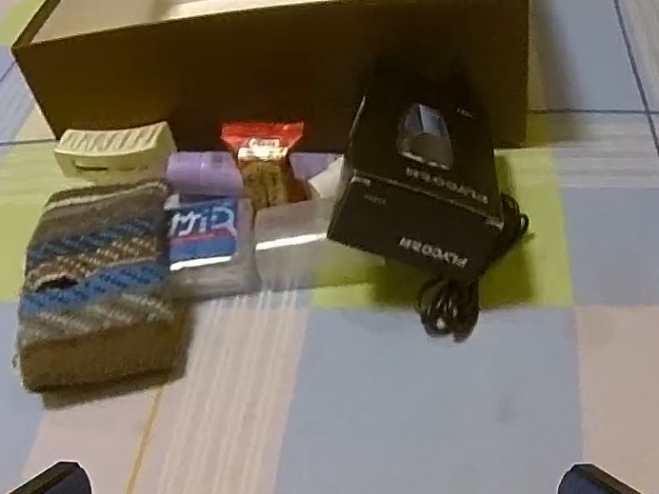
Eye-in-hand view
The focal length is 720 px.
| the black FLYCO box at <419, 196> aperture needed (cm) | 8 |
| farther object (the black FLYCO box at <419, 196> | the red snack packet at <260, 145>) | red snack packet |
